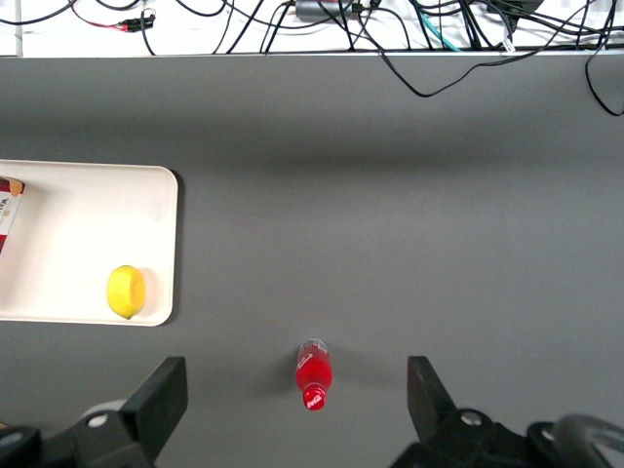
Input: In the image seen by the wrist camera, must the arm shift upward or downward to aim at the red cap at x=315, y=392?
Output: Down.
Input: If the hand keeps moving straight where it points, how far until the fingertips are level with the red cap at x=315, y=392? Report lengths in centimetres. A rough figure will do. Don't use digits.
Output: Twenty-seven centimetres.
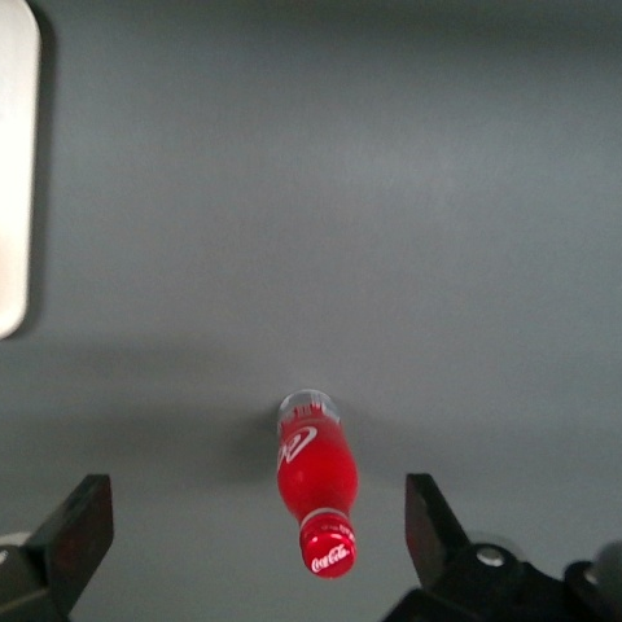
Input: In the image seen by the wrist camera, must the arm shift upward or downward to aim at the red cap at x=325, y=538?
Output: Down.
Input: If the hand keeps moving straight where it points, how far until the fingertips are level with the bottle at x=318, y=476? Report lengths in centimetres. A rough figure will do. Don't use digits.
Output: Twelve centimetres.
